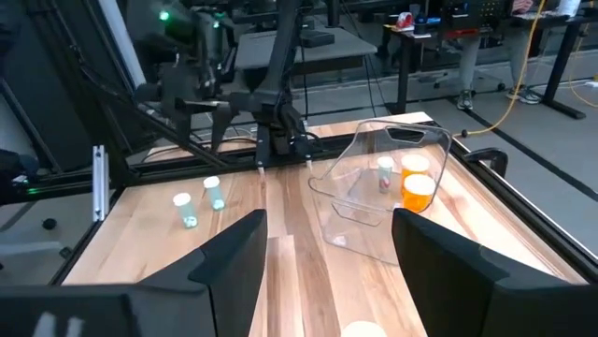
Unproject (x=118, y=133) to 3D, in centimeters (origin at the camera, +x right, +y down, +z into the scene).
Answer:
(-38.8, -7.1, 62.0)

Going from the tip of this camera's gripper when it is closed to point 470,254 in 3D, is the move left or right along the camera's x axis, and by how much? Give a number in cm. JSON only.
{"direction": "right", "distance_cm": 2.8}

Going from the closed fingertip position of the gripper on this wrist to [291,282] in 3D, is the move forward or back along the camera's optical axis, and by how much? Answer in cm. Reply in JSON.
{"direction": "forward", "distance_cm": 31.0}

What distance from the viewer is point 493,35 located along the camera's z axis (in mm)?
2132

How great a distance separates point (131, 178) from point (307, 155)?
39.1 cm

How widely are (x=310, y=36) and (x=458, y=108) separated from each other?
230.5 centimetres

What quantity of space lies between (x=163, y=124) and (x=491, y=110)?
295.5 centimetres

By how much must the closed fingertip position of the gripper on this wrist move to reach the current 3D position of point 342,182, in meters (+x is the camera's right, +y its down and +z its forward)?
(0.063, 0.010, 0.495)

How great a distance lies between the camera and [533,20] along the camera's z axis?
2.059 m

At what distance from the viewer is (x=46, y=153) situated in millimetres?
2290

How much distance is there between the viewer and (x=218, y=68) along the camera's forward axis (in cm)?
44.0

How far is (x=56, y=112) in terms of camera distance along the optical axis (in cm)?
229.5

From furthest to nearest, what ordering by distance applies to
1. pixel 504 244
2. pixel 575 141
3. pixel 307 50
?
pixel 575 141 > pixel 307 50 > pixel 504 244

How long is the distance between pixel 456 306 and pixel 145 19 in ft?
1.448

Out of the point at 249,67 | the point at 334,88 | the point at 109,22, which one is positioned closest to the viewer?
the point at 249,67

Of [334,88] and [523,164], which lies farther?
[334,88]

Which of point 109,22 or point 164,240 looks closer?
point 164,240

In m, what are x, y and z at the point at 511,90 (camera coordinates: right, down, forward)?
(2.122, -0.798, 3.077)

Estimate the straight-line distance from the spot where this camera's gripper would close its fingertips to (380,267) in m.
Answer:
0.352

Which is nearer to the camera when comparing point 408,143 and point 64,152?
point 408,143

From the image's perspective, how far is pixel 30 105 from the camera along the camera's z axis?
216.2 centimetres

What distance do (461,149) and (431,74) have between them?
331.0 cm

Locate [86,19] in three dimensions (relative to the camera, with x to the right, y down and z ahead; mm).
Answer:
(-1843, -1248, 2505)

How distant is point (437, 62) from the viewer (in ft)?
11.504

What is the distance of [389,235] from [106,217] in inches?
20.78

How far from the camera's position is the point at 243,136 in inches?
32.03

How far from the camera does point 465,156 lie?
600mm
